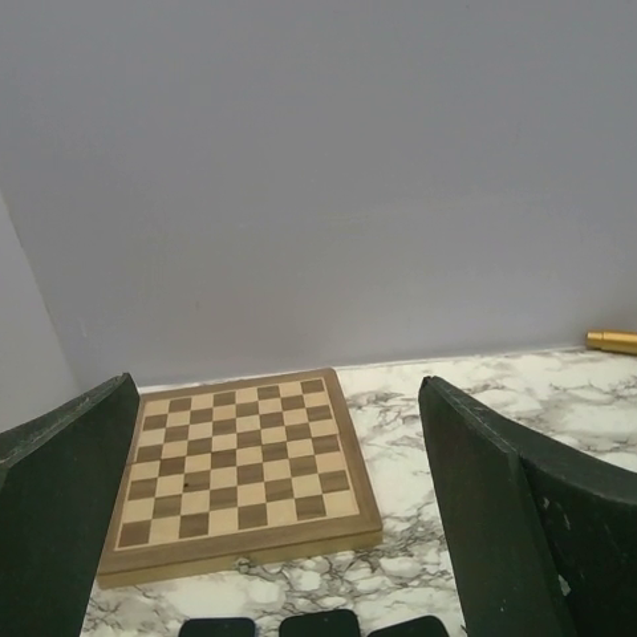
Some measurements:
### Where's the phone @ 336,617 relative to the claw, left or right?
Right

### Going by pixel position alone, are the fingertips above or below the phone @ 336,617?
Above

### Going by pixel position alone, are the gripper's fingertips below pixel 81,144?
Yes

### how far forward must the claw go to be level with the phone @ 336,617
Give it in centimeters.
Approx. 1.3 cm

